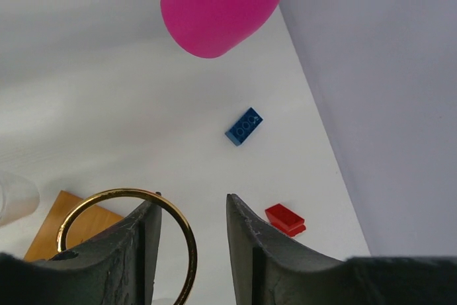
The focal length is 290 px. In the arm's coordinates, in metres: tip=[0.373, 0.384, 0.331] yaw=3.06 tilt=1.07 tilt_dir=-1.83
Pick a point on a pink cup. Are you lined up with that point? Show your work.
Pink cup: at (209, 24)
Where the gripper would land if lowered vertically: (134, 207)
Error right in the image: about 0.026 m
Error up in the image: about 0.138 m
Image right, in the arm's axes = (cos(yaw), sin(yaw)) = (cos(3.06), sin(3.06)) = (-0.997, 0.082)
Image up, in the arm's axes = (-sin(yaw), cos(yaw)) = (-0.082, -0.997)
Move = error right * image right + error up * image up = 0.026 * (-0.997, 0.082) + 0.138 * (-0.082, -0.997) = (-0.037, -0.135) m
Target = tip + move = (0.373, 0.384) + (-0.037, -0.135) = (0.336, 0.249) m
Length of the move = sqrt((-0.037)^2 + (-0.135)^2) = 0.140 m
Lined up (within 0.02 m)? 0.140 >= 0.02, so no
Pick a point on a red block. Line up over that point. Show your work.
Red block: at (285, 219)
Where the gripper would land if lowered vertically: (134, 207)
Error right in the image: about 0.238 m
Error up in the image: about -0.018 m
Image right, in the arm's axes = (cos(yaw), sin(yaw)) = (cos(3.06), sin(3.06)) = (-0.997, 0.082)
Image up, in the arm's axes = (-sin(yaw), cos(yaw)) = (-0.082, -0.997)
Move = error right * image right + error up * image up = 0.238 * (-0.997, 0.082) + (-0.018) * (-0.082, -0.997) = (-0.236, 0.037) m
Target = tip + move = (0.373, 0.384) + (-0.236, 0.037) = (0.137, 0.421) m
Length of the move = sqrt((-0.236)^2 + 0.037^2) = 0.239 m
Lined up to begin with (within 0.02 m)? 0.239 >= 0.02, so no
